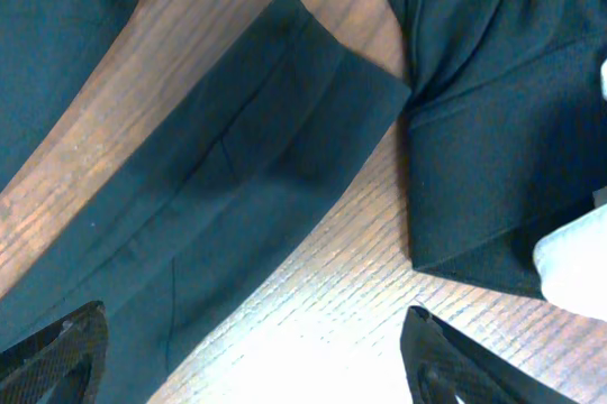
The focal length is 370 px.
Operator: Going sideways, which direction moves the gripper toward the black garment at <211, 202>: right or left?
Robot: Left.
Operator: If the robot picked up the black fabric at <0, 57>, which horizontal direction would it need to carry it to reach the black garment at <211, 202>?
Robot: Right.
Operator: In the image, which vertical direction moves the gripper toward the black fabric at <0, 57>?
Robot: Up.
Operator: To reach the black fabric at <0, 57>, which vertical direction in the picture must the black garment at <211, 202> travel?
Robot: Up.
